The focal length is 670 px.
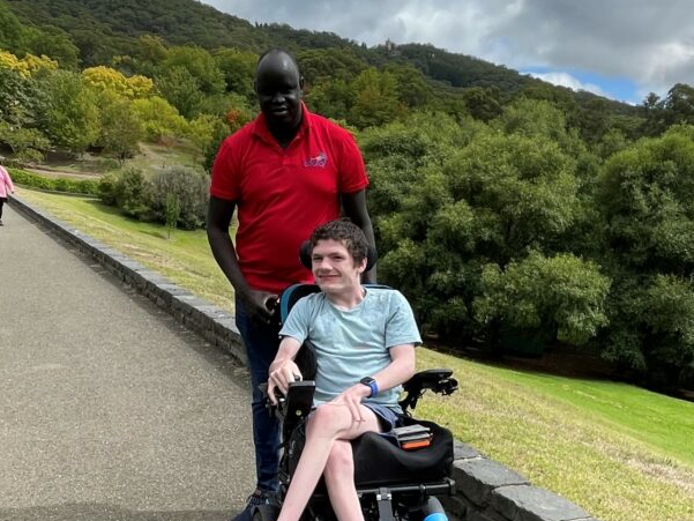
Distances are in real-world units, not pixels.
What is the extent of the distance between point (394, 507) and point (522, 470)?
2.06 m

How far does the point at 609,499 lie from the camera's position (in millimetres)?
4166

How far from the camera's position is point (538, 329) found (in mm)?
27671

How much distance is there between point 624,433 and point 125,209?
35227mm

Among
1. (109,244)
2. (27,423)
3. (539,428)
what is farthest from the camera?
(109,244)

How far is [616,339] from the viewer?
27.2m

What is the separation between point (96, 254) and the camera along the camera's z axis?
12996 mm

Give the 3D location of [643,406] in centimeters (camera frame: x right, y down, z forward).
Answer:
(817, 400, 1836)

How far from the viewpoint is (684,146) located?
2820 centimetres

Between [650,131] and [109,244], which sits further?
[650,131]

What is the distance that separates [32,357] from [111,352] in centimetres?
75

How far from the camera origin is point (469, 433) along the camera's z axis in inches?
198

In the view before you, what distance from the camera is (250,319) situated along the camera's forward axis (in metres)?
3.31

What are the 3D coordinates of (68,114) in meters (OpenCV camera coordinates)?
(-27.09, -14.18, 64.93)

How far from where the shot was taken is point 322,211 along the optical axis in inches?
124

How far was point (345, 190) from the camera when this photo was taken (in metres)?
3.21

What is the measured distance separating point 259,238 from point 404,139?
3594 cm

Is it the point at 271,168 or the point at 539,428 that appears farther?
the point at 539,428

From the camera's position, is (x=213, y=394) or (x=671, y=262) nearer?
(x=213, y=394)

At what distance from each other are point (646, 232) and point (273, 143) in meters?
27.6

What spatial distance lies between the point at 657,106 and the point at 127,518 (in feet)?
227

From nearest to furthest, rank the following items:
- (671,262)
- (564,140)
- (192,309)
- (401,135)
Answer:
(192,309) → (671,262) → (401,135) → (564,140)

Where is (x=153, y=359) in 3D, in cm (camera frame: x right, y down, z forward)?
(-200, 102, 687)
